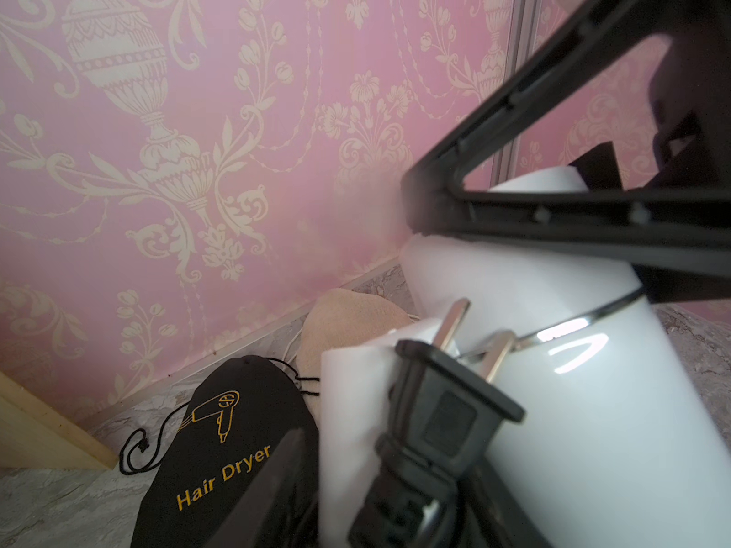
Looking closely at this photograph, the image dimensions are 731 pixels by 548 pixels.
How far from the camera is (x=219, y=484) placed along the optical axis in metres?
0.308

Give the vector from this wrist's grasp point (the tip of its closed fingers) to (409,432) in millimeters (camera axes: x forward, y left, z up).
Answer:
(-33, -5, 19)

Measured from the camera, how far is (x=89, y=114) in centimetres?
33.5

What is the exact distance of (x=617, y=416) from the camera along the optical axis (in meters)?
0.076

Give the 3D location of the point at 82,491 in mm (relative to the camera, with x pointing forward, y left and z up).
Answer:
(394, 345, -249)

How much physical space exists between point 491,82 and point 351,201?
350 mm

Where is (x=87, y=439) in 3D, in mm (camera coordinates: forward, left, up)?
(379, 326, -183)

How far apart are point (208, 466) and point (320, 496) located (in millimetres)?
322

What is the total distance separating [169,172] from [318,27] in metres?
0.257

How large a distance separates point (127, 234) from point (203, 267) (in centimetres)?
9.8

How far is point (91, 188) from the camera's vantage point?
364mm

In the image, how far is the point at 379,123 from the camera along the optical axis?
50.3 cm

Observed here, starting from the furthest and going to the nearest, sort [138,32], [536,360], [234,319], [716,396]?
[234,319] → [716,396] → [138,32] → [536,360]

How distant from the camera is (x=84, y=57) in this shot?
0.313 metres

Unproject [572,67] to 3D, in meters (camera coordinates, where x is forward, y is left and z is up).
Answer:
(0.059, -0.041, 0.038)

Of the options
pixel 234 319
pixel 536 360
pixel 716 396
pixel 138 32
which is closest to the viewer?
pixel 536 360

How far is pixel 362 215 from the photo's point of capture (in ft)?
1.877

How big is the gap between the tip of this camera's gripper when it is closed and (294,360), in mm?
417

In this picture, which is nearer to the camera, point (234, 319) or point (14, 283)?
point (14, 283)

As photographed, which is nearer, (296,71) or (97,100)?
(97,100)

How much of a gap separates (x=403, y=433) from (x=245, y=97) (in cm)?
43.9

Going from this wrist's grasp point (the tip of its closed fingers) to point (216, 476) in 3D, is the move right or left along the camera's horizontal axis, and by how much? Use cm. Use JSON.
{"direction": "left", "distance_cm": 15.0}

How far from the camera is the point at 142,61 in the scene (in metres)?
0.334

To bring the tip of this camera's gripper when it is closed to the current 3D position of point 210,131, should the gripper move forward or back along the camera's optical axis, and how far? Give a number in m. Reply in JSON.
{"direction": "forward", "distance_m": 0.297}

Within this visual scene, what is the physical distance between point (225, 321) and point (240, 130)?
0.949 ft

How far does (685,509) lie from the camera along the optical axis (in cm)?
7.3

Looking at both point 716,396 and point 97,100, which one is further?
point 716,396
